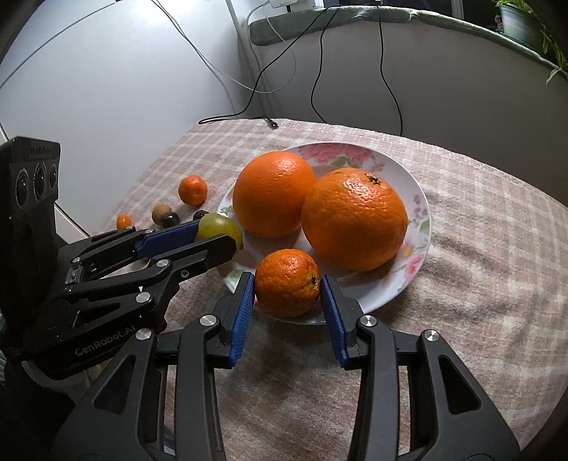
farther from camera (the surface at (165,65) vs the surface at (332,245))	the surface at (165,65)
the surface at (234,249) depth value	13.6 centimetres
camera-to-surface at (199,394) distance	4.3 centimetres
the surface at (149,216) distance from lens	27.2 centimetres
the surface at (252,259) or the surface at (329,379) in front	the surface at (329,379)
